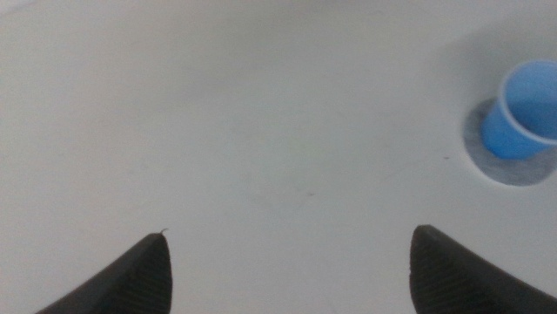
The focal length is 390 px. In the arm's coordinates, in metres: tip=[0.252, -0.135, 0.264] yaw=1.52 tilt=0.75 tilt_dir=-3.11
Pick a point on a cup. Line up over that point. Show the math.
Cup: at (525, 115)
Going straight down, the gripper lands at: (312, 288)
Error right in the picture ~ 0.208 m
Error up in the picture ~ 0.143 m
Picture right, in the arm's axes = (cos(yaw), sin(yaw)) = (cos(1.52), sin(1.52)) = (0.051, 0.999)
Picture up, in the arm's axes = (-sin(yaw), cos(yaw)) = (-0.999, 0.051)
Move = error right * picture right + error up * picture up = 0.208 * (0.051, 0.999) + 0.143 * (-0.999, 0.051) = (-0.132, 0.215) m
Goal = tip + move = (0.252, -0.135) + (-0.132, 0.215) = (0.120, 0.080) m
Distance to move = sqrt((-0.132)**2 + 0.215**2) = 0.252 m
Lined up before moving (within 0.02 m)? 0.252 >= 0.02, so no
